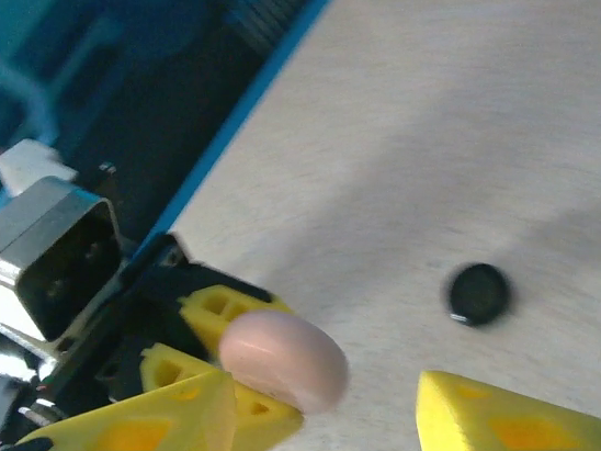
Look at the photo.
Would the camera flash's light be weaker by the time it reached the round black puck @ (x=478, y=291) than at the peach earbud @ (x=276, y=353)?
A. no
B. yes
B
A crop window is centered on the peach earbud @ (x=276, y=353). To re-center it on the round black puck @ (x=478, y=291), which way should it slide, right or left?
A. right
B. left
A
With the origin at the round black puck @ (x=478, y=291) and x increasing to the left in the image, is the peach earbud @ (x=276, y=353)'s x coordinate negative or positive?
A. positive
B. negative
A
